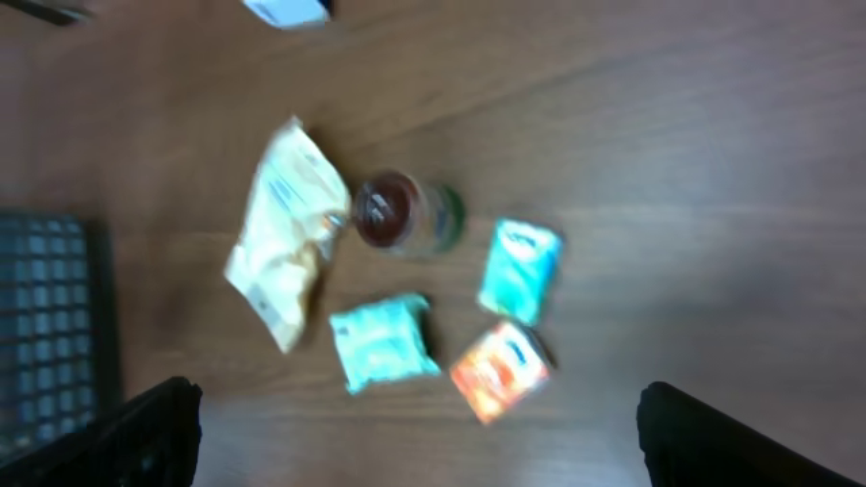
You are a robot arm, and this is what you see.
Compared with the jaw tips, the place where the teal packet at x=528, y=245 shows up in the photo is higher.
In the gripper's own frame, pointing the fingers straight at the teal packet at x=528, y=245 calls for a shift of 77 millimeters right and 76 millimeters down.
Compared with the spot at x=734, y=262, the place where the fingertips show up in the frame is lower.
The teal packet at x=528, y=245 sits 266 millimeters from the gripper's fingertips.
